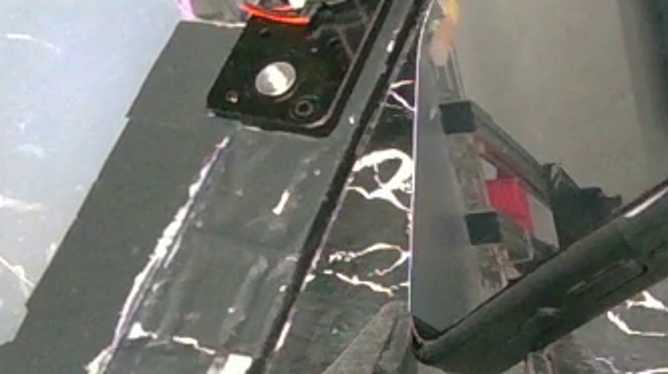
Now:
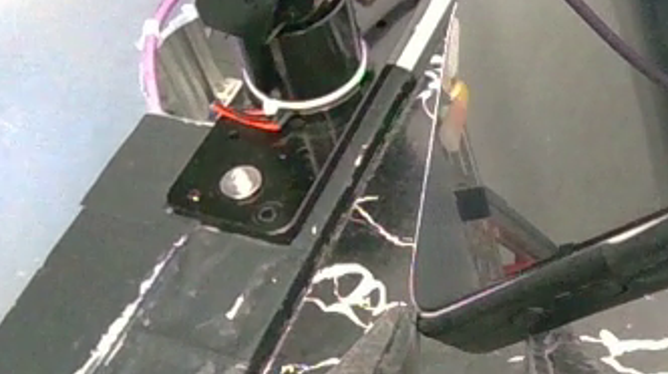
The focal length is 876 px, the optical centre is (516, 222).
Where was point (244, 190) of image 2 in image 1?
[279, 86]
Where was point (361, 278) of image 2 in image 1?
[400, 163]
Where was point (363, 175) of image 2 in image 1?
[396, 61]
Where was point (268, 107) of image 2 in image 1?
[295, 1]
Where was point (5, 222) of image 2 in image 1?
[58, 140]
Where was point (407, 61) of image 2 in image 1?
out of view
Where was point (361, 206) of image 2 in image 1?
[395, 91]
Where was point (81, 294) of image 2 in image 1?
[136, 202]
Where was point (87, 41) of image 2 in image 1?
out of view
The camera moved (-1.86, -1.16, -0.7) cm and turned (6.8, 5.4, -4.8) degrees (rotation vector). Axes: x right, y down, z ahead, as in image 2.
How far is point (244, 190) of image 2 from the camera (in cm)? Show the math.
In image 1: (279, 86)
Lens distortion: small
With the camera's turn undone = (279, 86) rotated by (-6.8, -5.4, 4.8) degrees = (200, 165)
Disparity in x = 200 - 244 = -44 px
Pixels from centre = 200 - 516 = -316 px
Depth = (focal length * move right - pixels from centre * move ahead) / disparity = (876 * (-1.86) - (-316) * (-0.7)) / (-44) = (-1629.36 - 221.2) / (-44) = -1850.56 / (-44) = 42.1 cm
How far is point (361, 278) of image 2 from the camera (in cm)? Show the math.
In image 1: (400, 163)
Lens distortion: small
With the camera's turn undone = (400, 163) rotated by (-6.8, -5.4, 4.8) degrees = (316, 254)
Disparity in x = 316 - 361 = -45 px
Pixels from centre = 316 - 516 = -200 px
Depth = (focal length * move right - pixels from centre * move ahead) / disparity = (876 * (-1.86) - (-200) * (-0.7)) / (-45) = (-1629.36 - 140) / (-45) = -1769.36 / (-45) = 39.3 cm
